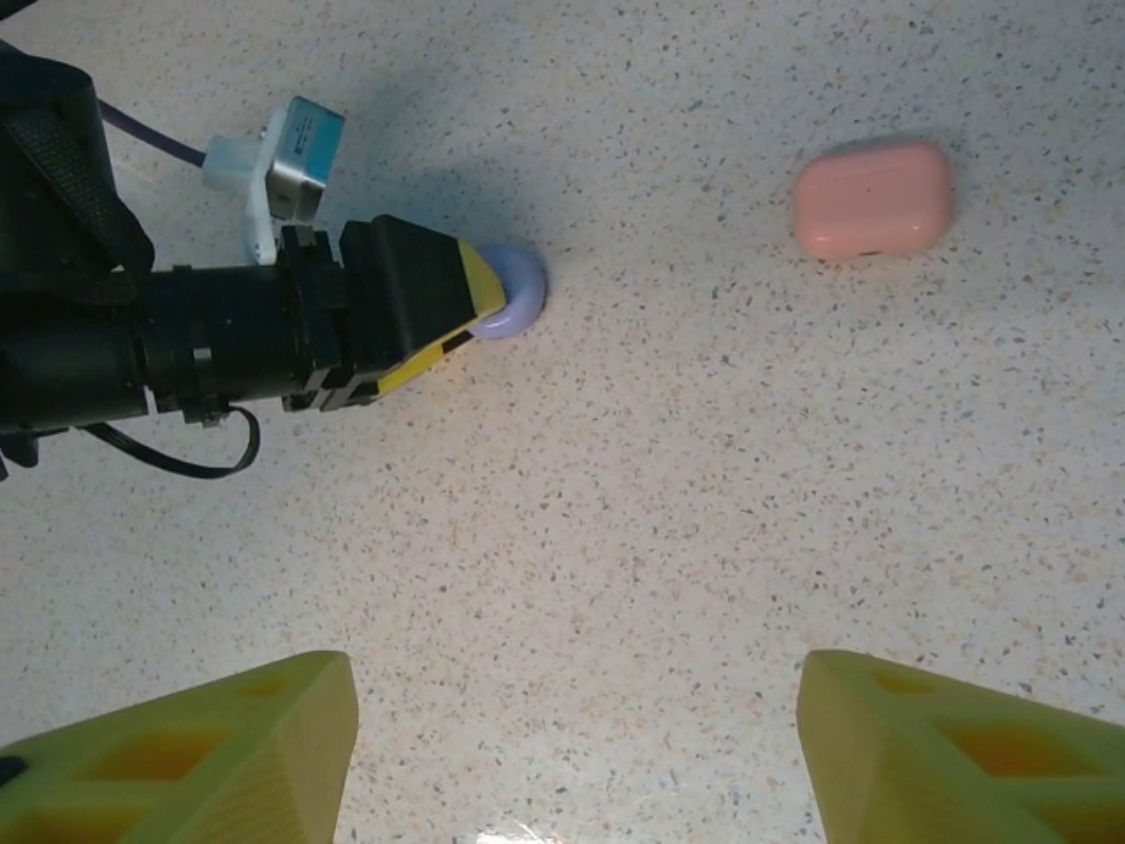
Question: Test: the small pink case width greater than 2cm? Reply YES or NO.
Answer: YES

